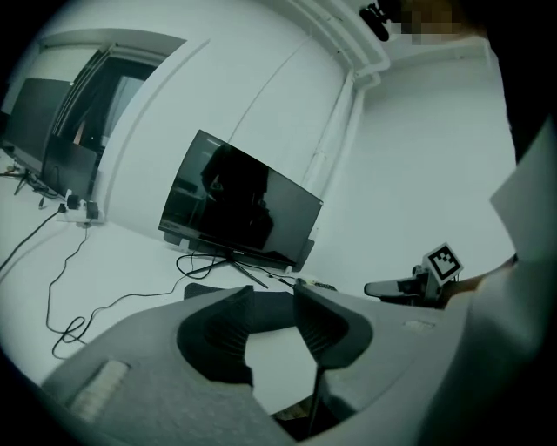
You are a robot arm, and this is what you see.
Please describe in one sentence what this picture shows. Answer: A wide-angle view past a gripper's dark fingers shows a white surface with loose black cables, a dark-screened monitor, pale walls with pipes, and a second device bearing a black-and-white square marker.
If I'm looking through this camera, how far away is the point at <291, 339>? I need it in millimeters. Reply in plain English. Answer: It's 312 millimeters away.
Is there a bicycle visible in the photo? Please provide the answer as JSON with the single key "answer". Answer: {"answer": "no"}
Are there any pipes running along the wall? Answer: Yes, there are.
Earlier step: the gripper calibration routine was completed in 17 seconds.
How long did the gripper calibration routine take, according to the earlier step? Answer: 17 seconds.
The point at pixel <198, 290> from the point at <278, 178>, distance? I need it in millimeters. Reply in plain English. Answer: They're about 490 millimeters apart.
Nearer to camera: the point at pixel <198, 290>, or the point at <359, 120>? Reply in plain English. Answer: Pretty sure it's the point at pixel <198, 290>.
